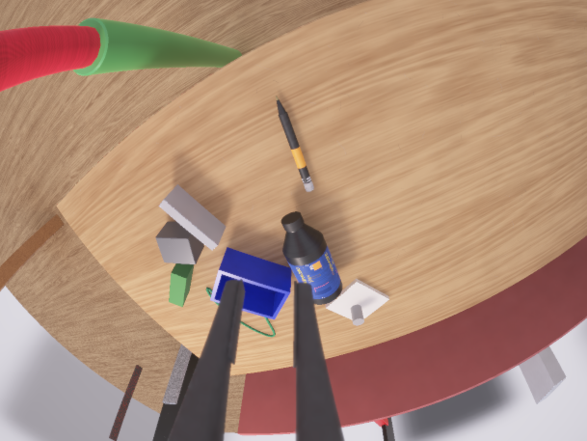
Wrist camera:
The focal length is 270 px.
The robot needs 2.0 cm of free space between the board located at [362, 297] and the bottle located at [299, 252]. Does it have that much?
yes
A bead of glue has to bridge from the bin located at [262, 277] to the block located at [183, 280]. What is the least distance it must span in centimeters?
4.8 cm
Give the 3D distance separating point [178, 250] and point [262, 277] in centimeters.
13.8 cm
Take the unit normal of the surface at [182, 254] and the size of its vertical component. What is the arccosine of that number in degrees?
0 deg
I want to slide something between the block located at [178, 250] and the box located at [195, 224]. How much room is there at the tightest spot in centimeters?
1.2 cm
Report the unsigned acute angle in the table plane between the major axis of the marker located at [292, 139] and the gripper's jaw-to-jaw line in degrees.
70 deg
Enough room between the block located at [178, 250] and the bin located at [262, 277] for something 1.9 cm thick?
yes
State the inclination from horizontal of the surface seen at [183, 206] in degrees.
90 deg
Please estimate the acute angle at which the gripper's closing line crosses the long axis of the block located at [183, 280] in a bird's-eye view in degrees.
70 deg
